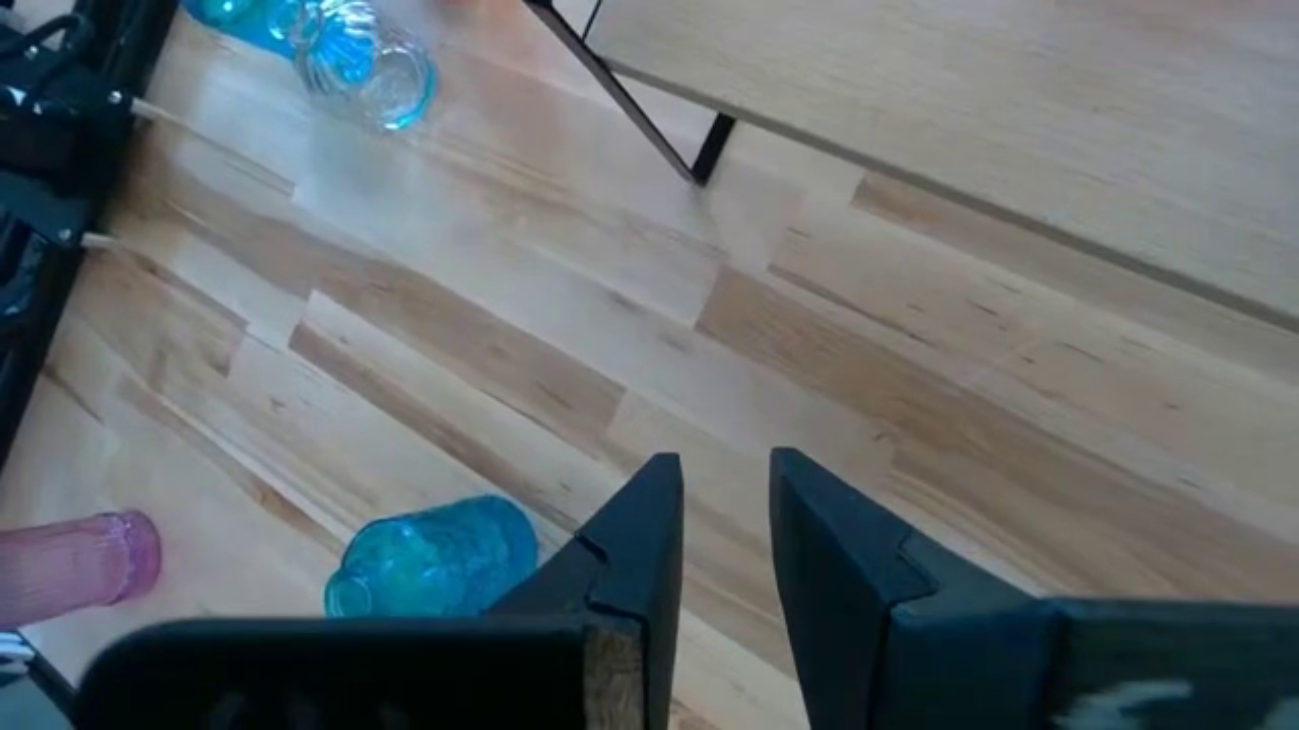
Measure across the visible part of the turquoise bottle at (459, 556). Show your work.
Real span ≈ 10.1 cm
Edges: (344, 556), (536, 556)
Span in the image = 536 − 344 = 192 px
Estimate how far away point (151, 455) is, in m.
0.48
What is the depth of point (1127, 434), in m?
0.29
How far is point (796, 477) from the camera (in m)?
0.09
